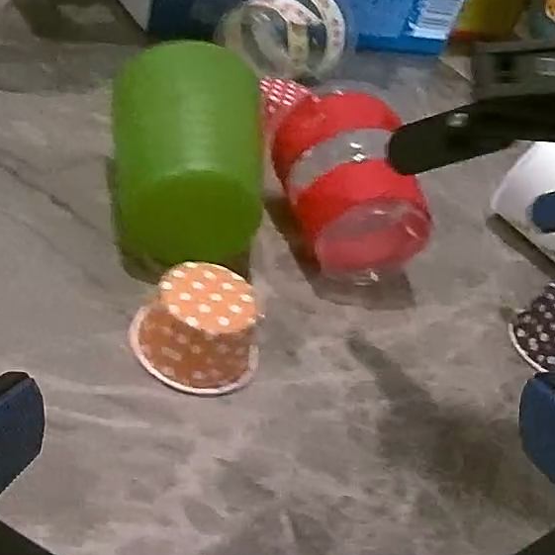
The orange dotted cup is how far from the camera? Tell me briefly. Roughly 25.0 centimeters from the viewpoint.
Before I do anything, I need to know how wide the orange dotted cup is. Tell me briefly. I'd say 4.1 centimeters.
